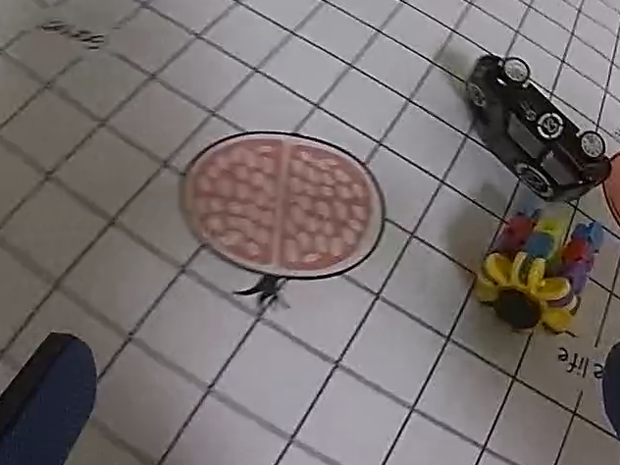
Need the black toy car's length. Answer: 69 mm
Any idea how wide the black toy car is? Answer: 32 mm
